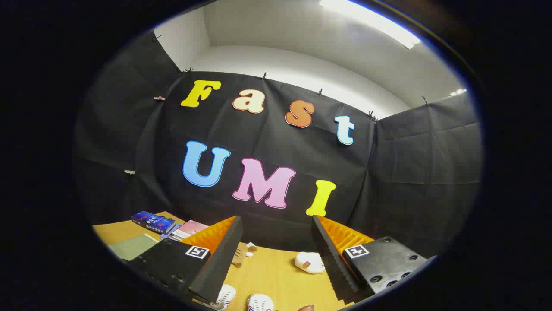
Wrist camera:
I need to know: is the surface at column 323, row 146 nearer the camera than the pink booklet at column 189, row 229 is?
no
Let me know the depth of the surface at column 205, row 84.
1.049 metres from the camera.
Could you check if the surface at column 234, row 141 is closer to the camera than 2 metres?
yes
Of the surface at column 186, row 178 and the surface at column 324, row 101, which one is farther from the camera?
The surface at column 324, row 101, I'd say.
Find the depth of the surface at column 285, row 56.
About 1.679 metres.
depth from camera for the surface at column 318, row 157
The surface at column 318, row 157 sits about 0.959 metres away.
